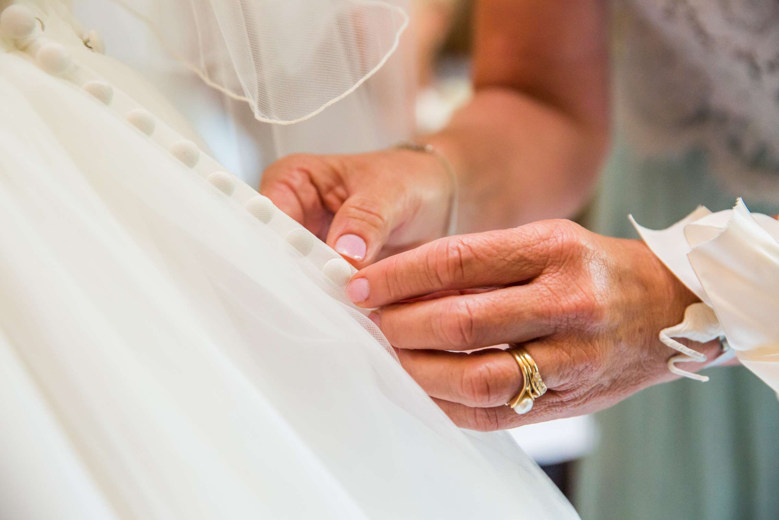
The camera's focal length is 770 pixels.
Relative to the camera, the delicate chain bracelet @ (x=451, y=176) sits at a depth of 0.39 m.
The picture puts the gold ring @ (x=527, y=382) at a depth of 0.27 m.
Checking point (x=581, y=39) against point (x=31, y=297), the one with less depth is point (x=31, y=297).
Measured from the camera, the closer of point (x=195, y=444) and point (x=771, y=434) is point (x=195, y=444).
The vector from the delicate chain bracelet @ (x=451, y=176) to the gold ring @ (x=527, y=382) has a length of 0.15 m.
